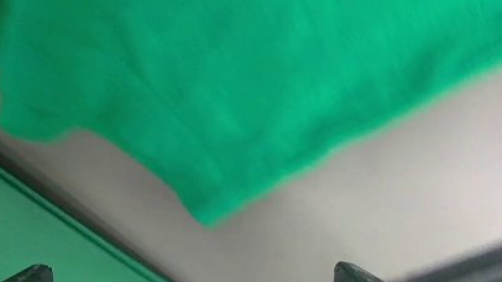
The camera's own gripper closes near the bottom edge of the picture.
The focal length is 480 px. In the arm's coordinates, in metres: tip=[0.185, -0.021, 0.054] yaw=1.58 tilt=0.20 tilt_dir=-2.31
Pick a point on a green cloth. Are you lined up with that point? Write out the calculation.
Green cloth: at (229, 46)
Spot straight below the gripper: (208, 189)
Offset right in the picture: about 0.006 m
Offset up in the picture: about 0.057 m
Picture right, in the arm's axes = (cos(yaw), sin(yaw)) = (cos(1.58), sin(1.58)) = (-0.009, 1.000)
Picture up, in the arm's axes = (-sin(yaw), cos(yaw)) = (-1.000, -0.009)
Move = offset right * picture right + offset up * picture up = 0.006 * (-0.009, 1.000) + 0.057 * (-1.000, -0.009) = (-0.057, 0.005) m
New position = tip + move = (0.185, -0.021) + (-0.057, 0.005) = (0.128, -0.016) m
Length of the move = sqrt((-0.057)^2 + 0.005^2) = 0.057 m
Lined up (within 0.02 m)? 0.057 >= 0.02, so no
